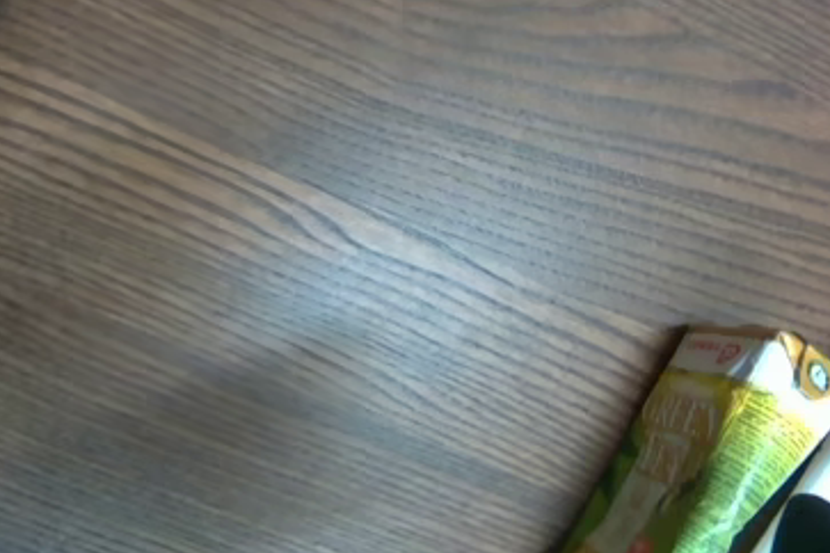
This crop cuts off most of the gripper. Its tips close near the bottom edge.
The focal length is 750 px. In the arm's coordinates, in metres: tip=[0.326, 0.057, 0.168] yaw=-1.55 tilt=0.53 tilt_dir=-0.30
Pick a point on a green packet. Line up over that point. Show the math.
Green packet: pixel (748, 398)
Spot straight below the gripper: (275, 387)
Offset right in the image ≈ 0.151 m
Offset up in the image ≈ 0.001 m
Image right, in the arm's axes = (cos(yaw), sin(yaw)) = (cos(-1.55), sin(-1.55)) = (0.021, -1.000)
Image up, in the arm's axes = (-sin(yaw), cos(yaw)) = (1.000, 0.021)
Move = offset right · image right + offset up · image up = 0.151 · (0.021, -1.000) + 0.001 · (1.000, 0.021) = (0.004, -0.151) m
Goal = tip + move = (0.326, 0.057) + (0.004, -0.151) = (0.330, -0.094) m
Length of the move = √(0.004² + (-0.151)²) = 0.151 m
Lined up to begin with (within 0.02 m)? 0.151 ≥ 0.02, so no
